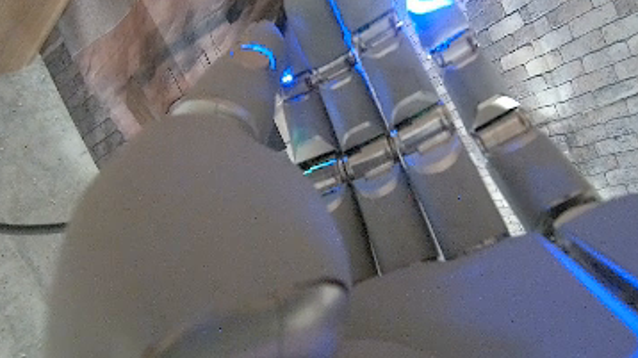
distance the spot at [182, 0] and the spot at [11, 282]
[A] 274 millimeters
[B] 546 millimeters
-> [B] 546 millimeters
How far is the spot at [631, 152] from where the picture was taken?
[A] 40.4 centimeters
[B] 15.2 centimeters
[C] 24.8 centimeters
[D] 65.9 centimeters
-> [A] 40.4 centimeters
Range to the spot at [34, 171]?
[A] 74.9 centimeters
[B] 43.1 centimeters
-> [A] 74.9 centimeters
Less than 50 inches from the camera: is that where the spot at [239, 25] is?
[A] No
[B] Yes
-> [B] Yes
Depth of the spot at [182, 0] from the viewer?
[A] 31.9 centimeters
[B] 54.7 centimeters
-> [B] 54.7 centimeters
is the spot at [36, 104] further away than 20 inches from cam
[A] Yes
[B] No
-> [A] Yes
